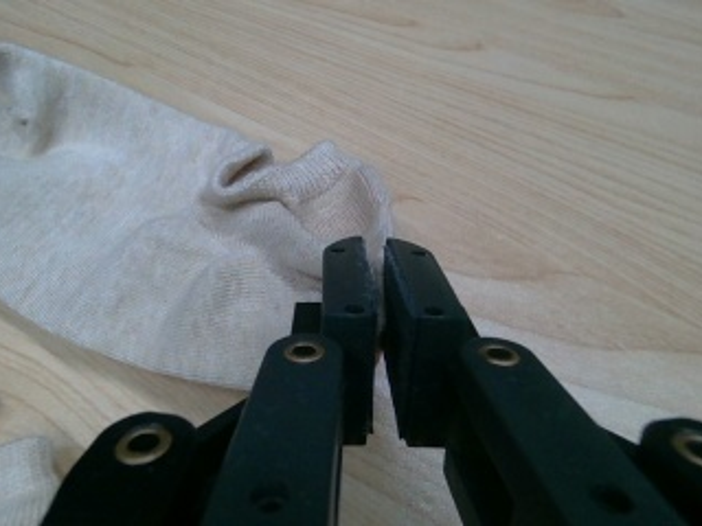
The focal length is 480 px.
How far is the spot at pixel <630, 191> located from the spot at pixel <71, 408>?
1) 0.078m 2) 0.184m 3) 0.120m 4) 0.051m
2)
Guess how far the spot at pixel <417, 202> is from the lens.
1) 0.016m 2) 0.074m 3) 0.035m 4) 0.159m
4)
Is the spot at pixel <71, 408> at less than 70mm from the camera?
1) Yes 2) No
2)
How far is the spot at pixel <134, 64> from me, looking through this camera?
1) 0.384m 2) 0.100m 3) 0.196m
3)
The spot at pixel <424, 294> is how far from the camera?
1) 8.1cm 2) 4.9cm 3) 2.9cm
1)
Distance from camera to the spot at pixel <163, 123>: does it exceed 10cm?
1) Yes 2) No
1)
